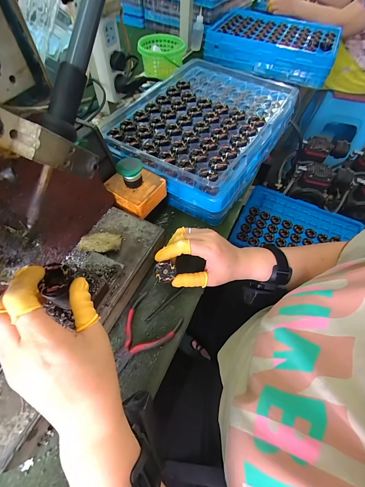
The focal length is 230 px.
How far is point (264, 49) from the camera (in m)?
0.715
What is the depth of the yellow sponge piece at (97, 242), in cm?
32.3
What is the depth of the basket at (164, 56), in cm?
64.6
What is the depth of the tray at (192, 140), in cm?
48.7
